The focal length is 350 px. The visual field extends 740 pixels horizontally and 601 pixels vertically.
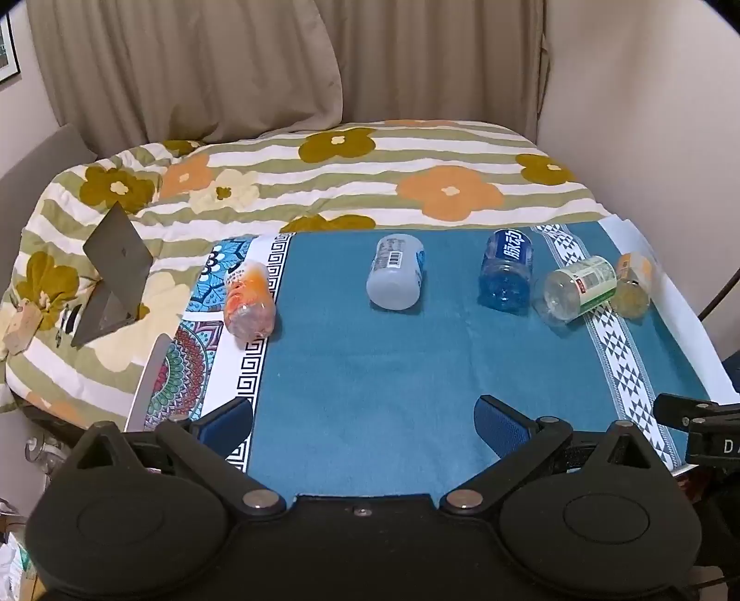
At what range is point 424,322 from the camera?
39.3cm

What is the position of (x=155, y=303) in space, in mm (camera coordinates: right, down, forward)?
(-480, -40, 691)

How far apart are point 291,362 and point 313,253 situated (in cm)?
17.8

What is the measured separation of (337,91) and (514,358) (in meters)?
1.185

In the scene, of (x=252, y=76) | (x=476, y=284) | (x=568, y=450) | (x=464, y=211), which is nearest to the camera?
(x=568, y=450)

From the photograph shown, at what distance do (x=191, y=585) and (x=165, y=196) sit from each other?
1283mm

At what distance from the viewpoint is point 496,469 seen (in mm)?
71

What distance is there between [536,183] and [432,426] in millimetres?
873

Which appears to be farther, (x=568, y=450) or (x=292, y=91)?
(x=292, y=91)

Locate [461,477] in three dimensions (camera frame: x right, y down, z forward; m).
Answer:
(0.086, 0.140, 0.280)

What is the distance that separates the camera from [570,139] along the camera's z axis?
103.1 centimetres

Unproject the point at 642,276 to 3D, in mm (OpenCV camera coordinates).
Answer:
(358, -59, 340)

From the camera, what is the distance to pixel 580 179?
104.3 cm

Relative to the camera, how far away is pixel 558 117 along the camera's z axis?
1056 mm

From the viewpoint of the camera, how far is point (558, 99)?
1.006m

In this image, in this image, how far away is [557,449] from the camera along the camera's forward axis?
3.11 inches

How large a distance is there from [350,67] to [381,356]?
4.320 feet

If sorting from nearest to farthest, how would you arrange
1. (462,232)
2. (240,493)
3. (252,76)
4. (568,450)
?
(240,493) → (568,450) → (462,232) → (252,76)

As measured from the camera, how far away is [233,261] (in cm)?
47.9

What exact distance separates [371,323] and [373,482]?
179mm

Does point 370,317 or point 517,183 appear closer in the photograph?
point 370,317

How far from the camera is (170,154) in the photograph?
3.901 ft
